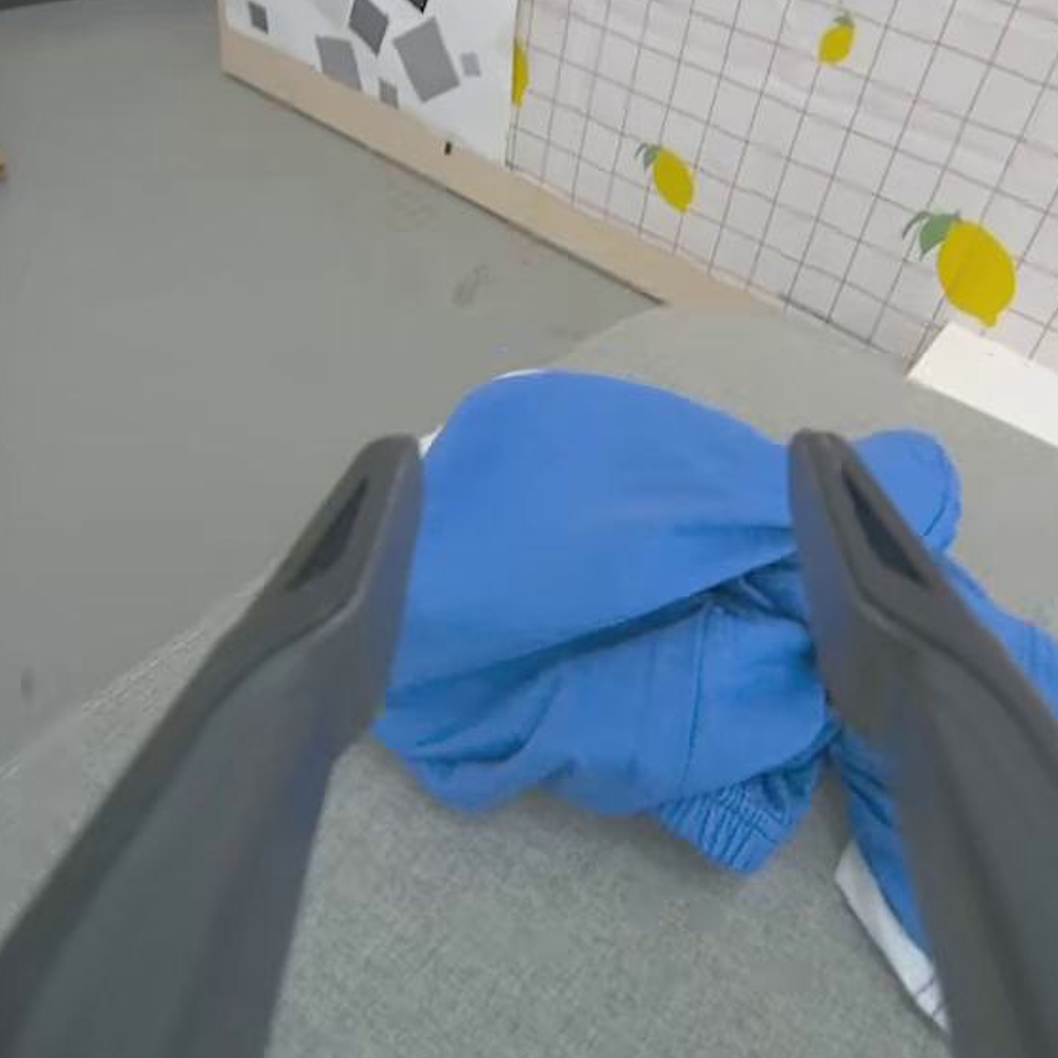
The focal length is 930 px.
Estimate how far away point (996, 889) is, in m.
0.06
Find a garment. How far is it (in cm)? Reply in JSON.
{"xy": [606, 682], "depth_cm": 23.1}
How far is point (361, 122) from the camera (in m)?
1.31
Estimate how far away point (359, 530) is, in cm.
9.5
